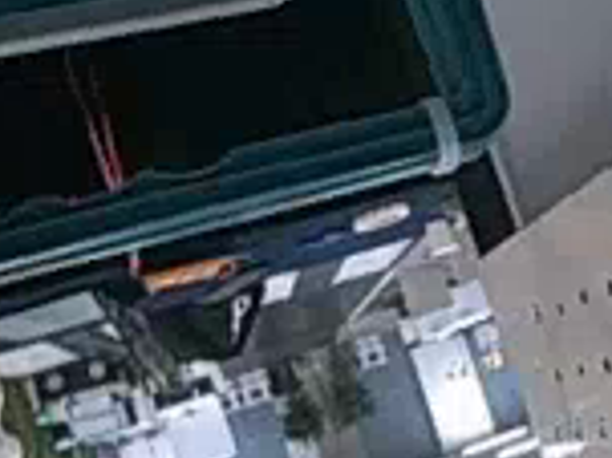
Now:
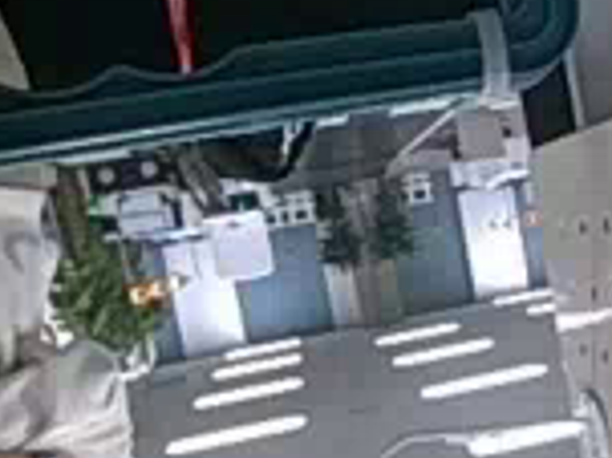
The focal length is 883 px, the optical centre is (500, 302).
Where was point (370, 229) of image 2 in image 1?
[329, 397]
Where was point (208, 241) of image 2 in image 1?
[165, 433]
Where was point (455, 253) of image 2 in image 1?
[416, 409]
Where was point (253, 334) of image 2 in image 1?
out of view
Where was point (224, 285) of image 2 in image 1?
out of view
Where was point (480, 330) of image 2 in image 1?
out of view
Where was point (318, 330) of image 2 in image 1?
out of view
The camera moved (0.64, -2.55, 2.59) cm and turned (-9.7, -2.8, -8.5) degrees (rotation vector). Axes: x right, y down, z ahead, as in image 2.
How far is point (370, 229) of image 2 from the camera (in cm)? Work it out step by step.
Match in image 1: (329, 397)
Lens distortion: small
Without the rotation = (329, 397) rotated by (9.7, 2.8, 8.5) degrees = (373, 225)
Parallax in y = 225 - 229 = -4 px, too small to triangulate
Depth by eye ~ 646.7 cm
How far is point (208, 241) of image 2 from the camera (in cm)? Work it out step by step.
Match in image 1: (165, 433)
Lens distortion: small
Without the rotation = (165, 433) rotated by (9.7, 2.8, 8.5) degrees = (211, 236)
Parallax in y = 236 - 241 = -5 px, too small to triangulate
Depth by eye ~ 659.6 cm
